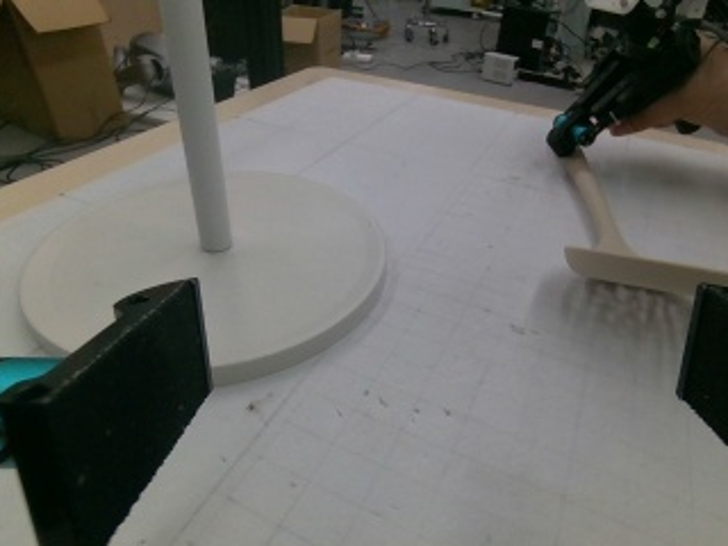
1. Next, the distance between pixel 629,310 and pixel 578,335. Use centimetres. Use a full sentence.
Measured point to point, pixel 629,310 and pixel 578,335 are 4.7 cm apart.
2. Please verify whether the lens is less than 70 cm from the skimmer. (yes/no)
Yes
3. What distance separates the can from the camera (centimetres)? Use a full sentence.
I can't answer that: there isn't a can in the photo.
